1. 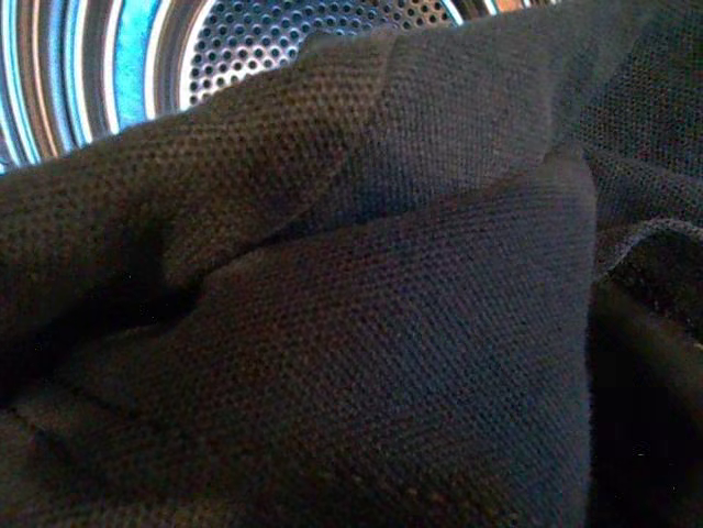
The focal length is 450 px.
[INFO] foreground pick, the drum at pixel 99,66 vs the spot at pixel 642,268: The spot at pixel 642,268
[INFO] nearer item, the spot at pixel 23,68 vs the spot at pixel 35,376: The spot at pixel 35,376
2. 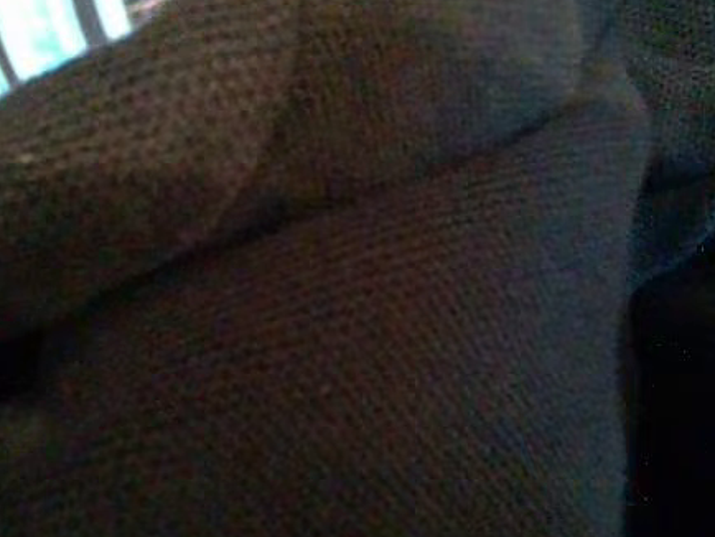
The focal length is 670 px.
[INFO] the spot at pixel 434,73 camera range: 5.1 cm
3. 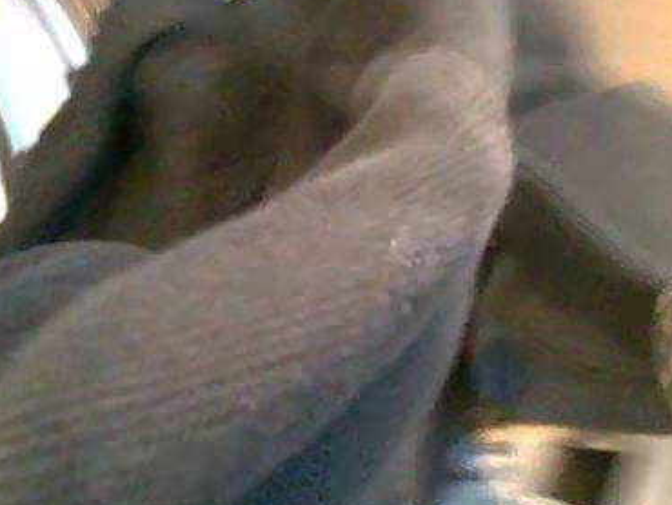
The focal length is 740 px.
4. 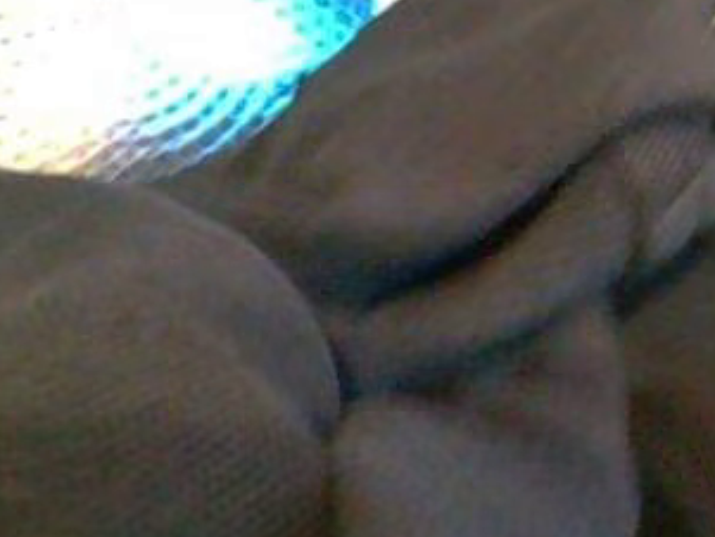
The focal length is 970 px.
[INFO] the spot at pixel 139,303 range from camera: 7.0 cm
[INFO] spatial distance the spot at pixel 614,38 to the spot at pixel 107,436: 6.4 cm
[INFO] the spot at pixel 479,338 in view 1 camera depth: 5.5 cm
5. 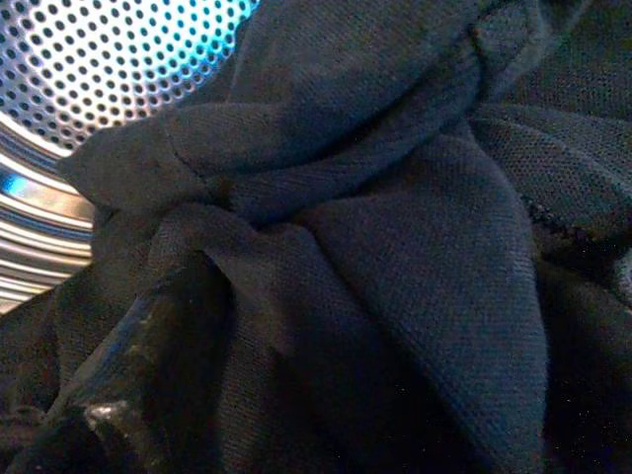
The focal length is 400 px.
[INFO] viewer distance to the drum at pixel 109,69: 38.7 cm
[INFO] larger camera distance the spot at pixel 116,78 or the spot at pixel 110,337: The spot at pixel 116,78
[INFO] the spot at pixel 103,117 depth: 40.2 cm
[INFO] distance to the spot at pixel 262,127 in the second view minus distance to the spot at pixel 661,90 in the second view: -2.1 cm
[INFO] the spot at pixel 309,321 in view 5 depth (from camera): 7.0 cm
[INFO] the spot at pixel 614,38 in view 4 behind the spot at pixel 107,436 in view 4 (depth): 3.3 cm
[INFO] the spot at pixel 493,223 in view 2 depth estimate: 5.2 cm
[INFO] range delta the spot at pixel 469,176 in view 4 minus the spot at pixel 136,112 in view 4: -43.5 cm
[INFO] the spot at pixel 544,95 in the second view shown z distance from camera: 5.4 cm
